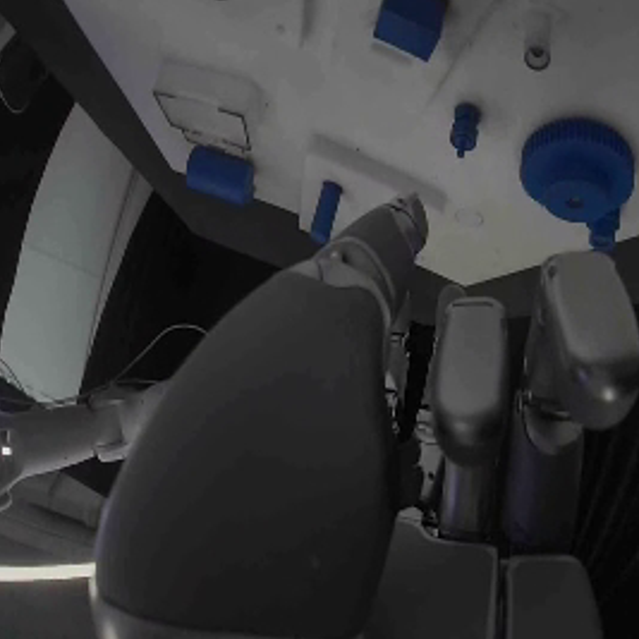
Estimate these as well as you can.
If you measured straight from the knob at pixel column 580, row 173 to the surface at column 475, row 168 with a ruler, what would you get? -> Around 7.0 centimeters.
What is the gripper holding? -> It doesn't appear to be holding anything.
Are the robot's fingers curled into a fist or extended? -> The fingers are extended rather than curled into a fist.
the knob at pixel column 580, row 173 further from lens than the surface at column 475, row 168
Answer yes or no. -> No.
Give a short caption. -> Robot hand near a pale board with blue parts
